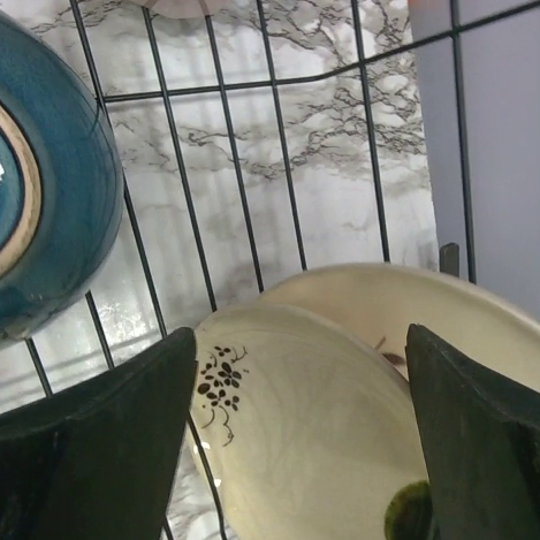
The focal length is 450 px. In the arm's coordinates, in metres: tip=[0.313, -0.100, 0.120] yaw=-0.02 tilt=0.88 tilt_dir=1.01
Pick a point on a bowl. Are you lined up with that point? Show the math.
Bowl: pixel (5, 195)
Going straight down, the gripper lands at: (256, 316)
Offset right in the image ≈ -0.077 m
Offset up in the image ≈ 0.046 m
Image right, in the arm's axes = (cos(yaw), sin(yaw)) = (cos(-0.02), sin(-0.02)) = (1.000, -0.020)
Image up, in the arm's axes = (-sin(yaw), cos(yaw)) = (0.020, 1.000)
Move = offset right × image right + offset up × image up = -0.077 × (1.000, -0.020) + 0.046 × (0.020, 1.000) = (-0.076, 0.048) m
New position = tip + move = (0.313, -0.100) + (-0.076, 0.048) = (0.237, -0.052) m
Distance to move = √((-0.076)² + 0.048²) = 0.090 m
Lined up (within 0.02 m)? 0.090 ≥ 0.02, so no
